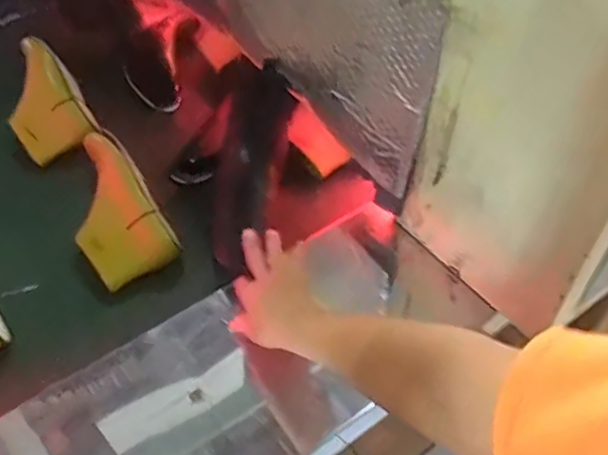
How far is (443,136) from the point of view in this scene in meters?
0.684

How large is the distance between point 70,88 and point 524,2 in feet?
2.435

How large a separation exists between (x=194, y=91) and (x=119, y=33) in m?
0.171

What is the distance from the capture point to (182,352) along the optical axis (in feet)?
2.493

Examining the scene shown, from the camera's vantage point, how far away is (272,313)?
0.656m

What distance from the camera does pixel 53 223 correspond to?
893 millimetres

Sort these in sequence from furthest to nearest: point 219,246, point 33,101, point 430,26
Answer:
point 33,101 → point 219,246 → point 430,26

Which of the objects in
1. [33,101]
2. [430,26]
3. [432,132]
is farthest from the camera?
[33,101]

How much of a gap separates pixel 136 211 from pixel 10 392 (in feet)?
0.888

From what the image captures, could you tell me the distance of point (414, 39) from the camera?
643 mm

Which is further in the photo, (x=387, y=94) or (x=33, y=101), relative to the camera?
(x=33, y=101)

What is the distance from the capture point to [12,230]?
91.1 cm

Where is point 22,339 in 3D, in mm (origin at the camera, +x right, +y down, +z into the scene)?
(-352, 140, 790)

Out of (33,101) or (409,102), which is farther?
(33,101)

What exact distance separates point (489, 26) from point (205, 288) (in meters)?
0.483

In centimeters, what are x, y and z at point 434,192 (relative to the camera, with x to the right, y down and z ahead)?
(15.4, -4.2, 74.7)

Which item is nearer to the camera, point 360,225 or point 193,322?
point 193,322

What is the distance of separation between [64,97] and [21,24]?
28.7 cm

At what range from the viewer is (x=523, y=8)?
52.2 cm

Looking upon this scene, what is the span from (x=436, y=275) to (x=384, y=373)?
1.254 ft

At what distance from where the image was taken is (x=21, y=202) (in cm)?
95.9

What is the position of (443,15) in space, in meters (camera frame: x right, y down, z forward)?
(0.132, -0.201, 0.599)

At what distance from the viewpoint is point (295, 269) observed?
0.679 metres
